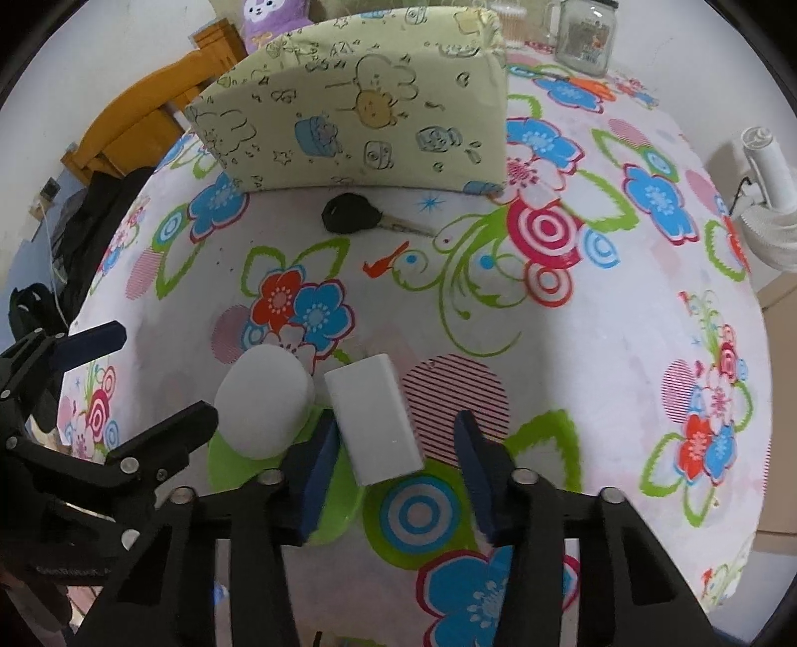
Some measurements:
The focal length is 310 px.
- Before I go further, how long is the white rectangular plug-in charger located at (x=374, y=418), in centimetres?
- 4.4 cm
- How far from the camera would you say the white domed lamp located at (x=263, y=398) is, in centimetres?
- 12.7 cm
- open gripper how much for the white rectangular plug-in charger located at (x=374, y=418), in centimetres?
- 2.6 cm
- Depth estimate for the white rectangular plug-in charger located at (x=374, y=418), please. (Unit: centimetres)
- 10.7 cm
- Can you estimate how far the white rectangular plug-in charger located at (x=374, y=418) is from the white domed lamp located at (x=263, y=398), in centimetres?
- 5.5 cm
